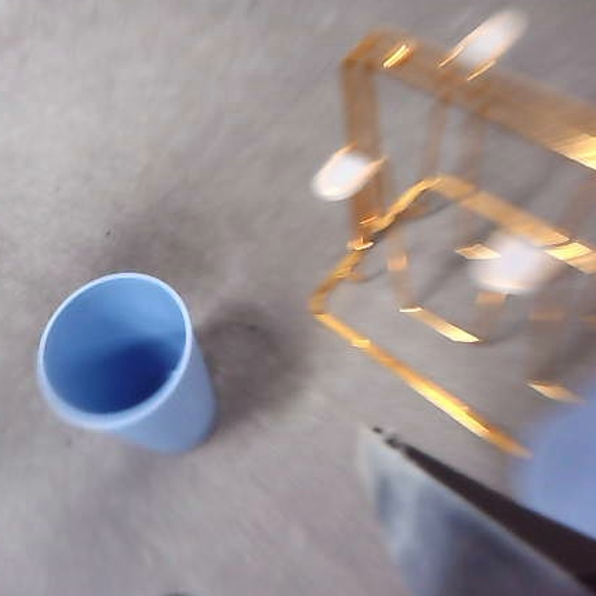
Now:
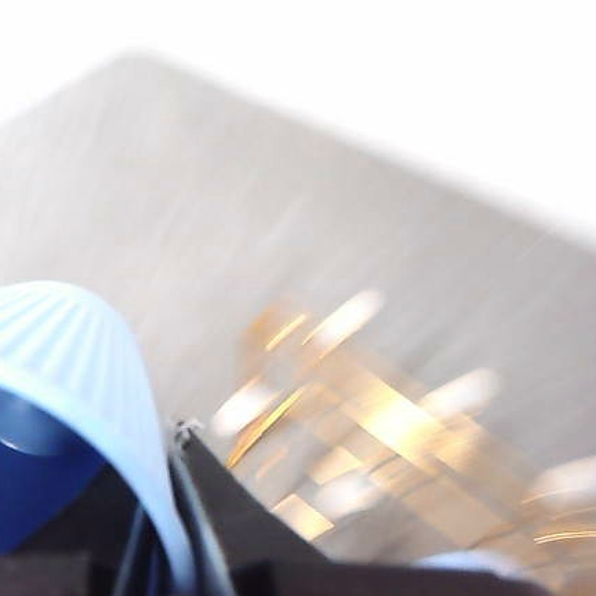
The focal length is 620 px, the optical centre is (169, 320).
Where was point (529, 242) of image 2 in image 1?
out of view
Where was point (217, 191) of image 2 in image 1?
out of view
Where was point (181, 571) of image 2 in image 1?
moved
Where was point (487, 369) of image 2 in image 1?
out of view
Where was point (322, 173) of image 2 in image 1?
out of view
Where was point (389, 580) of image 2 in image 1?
on the gripper
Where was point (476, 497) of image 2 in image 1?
out of view
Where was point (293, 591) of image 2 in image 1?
on the gripper
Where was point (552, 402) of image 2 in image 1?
out of view
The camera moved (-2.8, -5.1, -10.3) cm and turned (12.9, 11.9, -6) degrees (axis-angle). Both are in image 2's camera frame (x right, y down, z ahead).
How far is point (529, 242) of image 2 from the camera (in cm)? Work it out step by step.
Same point in image 1: out of view, so can't triangulate
Estimated depth ≈ 62.6 cm
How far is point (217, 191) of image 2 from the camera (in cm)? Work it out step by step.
Same point in image 1: out of view, so can't triangulate
Estimated depth ≈ 70.9 cm
